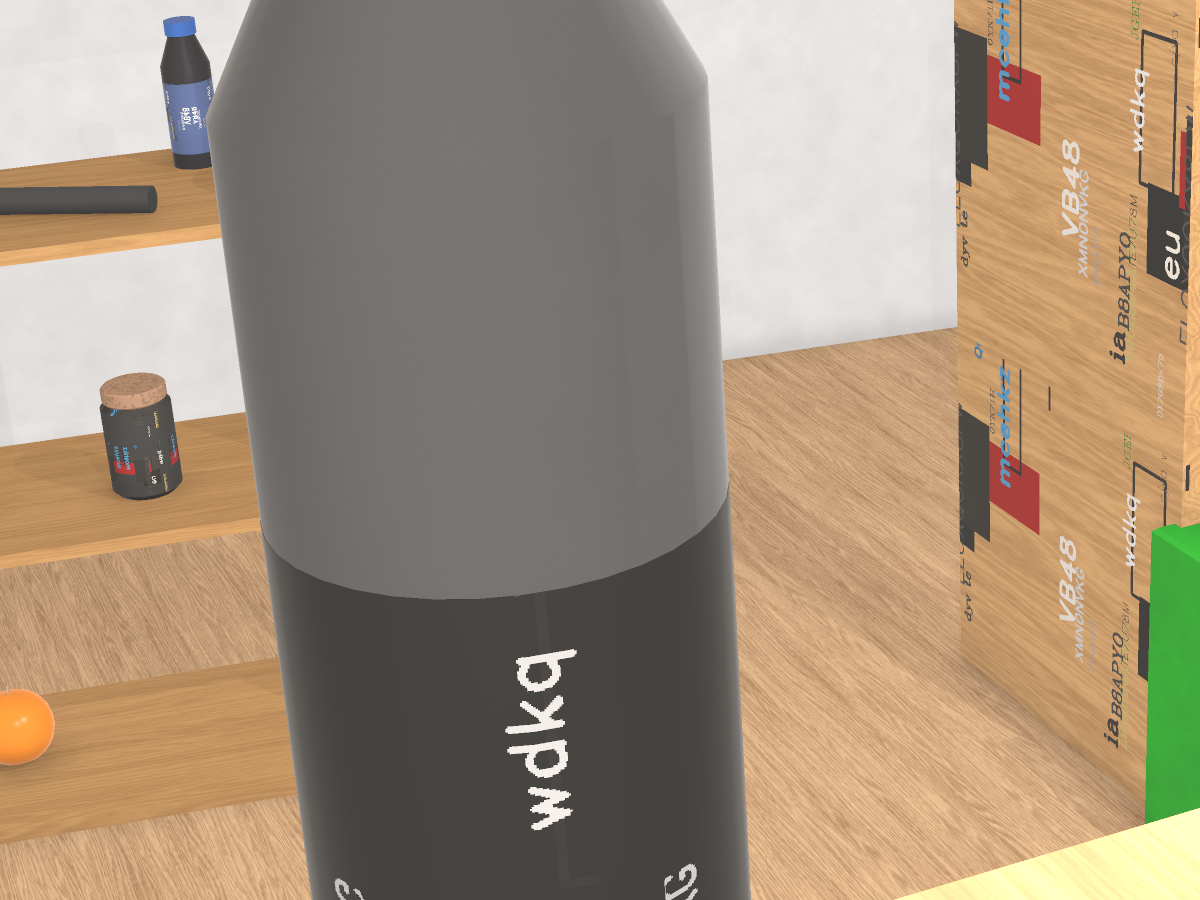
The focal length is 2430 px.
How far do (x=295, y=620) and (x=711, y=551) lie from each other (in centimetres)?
7.6

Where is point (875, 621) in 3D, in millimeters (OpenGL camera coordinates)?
(301, -187, -2649)

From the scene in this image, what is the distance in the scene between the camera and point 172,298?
3198mm

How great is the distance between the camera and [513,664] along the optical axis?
0.421 meters

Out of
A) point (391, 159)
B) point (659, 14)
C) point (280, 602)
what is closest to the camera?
point (391, 159)

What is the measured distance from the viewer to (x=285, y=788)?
2393mm

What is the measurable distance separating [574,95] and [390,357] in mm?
53

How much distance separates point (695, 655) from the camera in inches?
17.36

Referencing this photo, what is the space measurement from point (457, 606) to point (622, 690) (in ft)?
0.115

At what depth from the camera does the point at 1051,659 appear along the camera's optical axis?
2.375 metres

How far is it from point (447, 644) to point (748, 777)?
1976mm

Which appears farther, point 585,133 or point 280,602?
point 280,602

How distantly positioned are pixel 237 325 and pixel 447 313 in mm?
50

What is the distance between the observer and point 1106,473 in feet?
7.231

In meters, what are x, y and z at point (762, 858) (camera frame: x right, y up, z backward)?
(0.150, -0.376, -2.235)

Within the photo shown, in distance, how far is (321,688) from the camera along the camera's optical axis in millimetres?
439

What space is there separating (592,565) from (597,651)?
0.055 ft

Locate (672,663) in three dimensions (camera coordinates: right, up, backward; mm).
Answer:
(13, -38, -436)

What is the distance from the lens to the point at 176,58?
2293mm

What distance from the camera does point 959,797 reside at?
230.8 cm

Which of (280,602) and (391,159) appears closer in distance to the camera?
(391,159)

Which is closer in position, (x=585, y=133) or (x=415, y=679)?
(x=585, y=133)

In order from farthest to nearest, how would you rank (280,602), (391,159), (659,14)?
1. (280,602)
2. (659,14)
3. (391,159)
